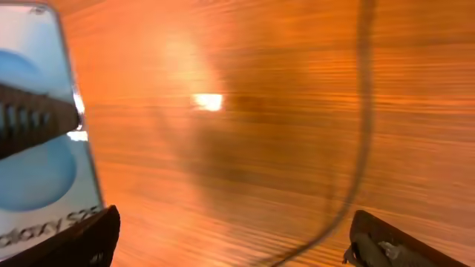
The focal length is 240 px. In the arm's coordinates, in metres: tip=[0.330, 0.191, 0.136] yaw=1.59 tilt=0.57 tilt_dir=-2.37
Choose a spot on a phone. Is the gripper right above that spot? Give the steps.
Phone: at (50, 191)
Going straight down, the gripper lands at: (297, 166)
Offset right in the image ≈ -0.123 m
Offset up in the image ≈ -0.004 m
Image right, in the arm's axes = (cos(yaw), sin(yaw)) = (cos(1.59), sin(1.59)) = (-0.019, 1.000)
Image up, in the arm's axes = (-sin(yaw), cos(yaw)) = (-1.000, -0.019)
Move = offset right × image right + offset up × image up = -0.123 × (-0.019, 1.000) + (-0.004) × (-1.000, -0.019) = (0.006, -0.123) m
New position = tip + move = (0.330, 0.191) + (0.006, -0.123) = (0.336, 0.068) m
Length of the move = √(0.006² + (-0.123)²) = 0.123 m
Lined up (within 0.02 m)? 0.123 ≥ 0.02, so no
